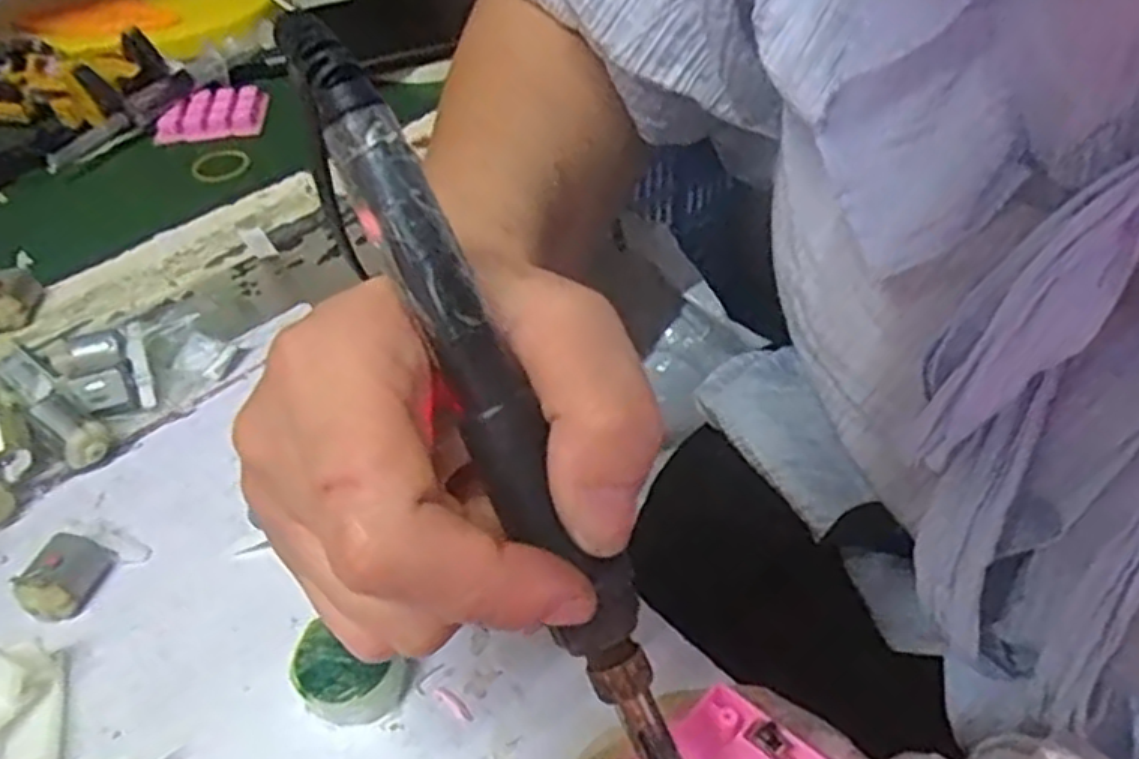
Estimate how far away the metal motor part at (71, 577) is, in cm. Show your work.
Edges: (96, 541), (29, 614)
Real size ≈ 3.4 cm
Apparent size = √((96 − 29)² + (614 − 541)²) = 99 px
Focal length ≈ 900 px
Distance from the camera = focal length × real size ÷ apparent size = 900 × 3.4 ÷ 99 = 30.9 cm
